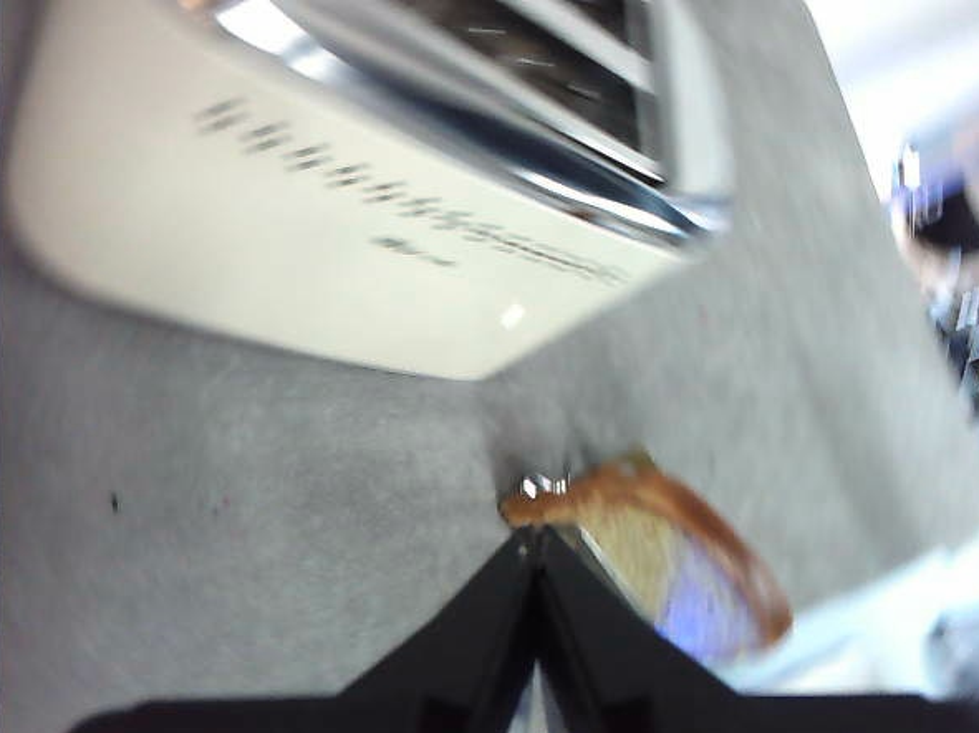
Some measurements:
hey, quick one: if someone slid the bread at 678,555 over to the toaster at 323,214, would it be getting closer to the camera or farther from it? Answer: closer
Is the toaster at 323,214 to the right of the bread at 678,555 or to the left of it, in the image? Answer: left
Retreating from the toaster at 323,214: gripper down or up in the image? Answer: down
